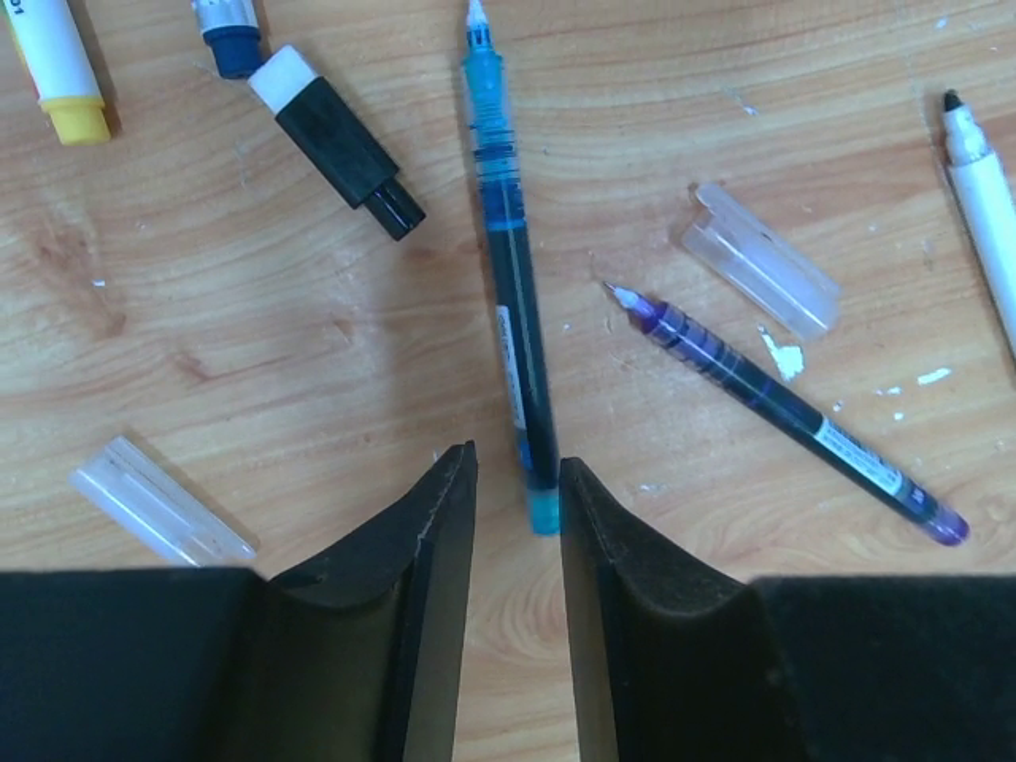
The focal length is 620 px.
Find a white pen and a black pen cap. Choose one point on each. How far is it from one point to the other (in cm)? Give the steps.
White pen: at (978, 183), depth ≈ 13.9 cm
Black pen cap: at (315, 118), depth ≈ 12.1 cm
Gap in the image plane ≈ 14.5 cm
Depth gap = 13.9 − 12.1 = 1.8 cm
Distance = √(gap in the image plane² + depth gap²) = √(14.5² + 1.8²) = 14.6 cm
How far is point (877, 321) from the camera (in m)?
0.15
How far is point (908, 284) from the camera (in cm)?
15.3
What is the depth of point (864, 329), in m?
0.16
